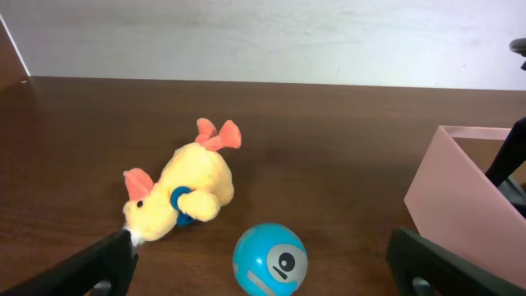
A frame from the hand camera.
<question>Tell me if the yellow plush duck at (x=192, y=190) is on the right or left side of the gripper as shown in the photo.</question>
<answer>left</answer>
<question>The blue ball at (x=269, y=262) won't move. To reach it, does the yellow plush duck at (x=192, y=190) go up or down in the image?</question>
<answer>down</answer>
